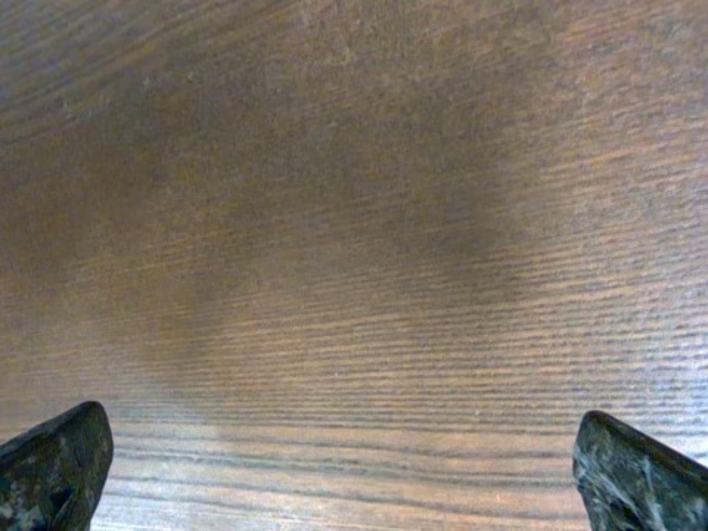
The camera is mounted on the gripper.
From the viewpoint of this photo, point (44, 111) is 20.2 centimeters away.
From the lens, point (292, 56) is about 15.5 centimeters away.
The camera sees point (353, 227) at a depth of 15.7 centimeters.
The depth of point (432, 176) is 14.4 centimeters.
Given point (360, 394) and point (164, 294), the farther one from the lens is point (164, 294).
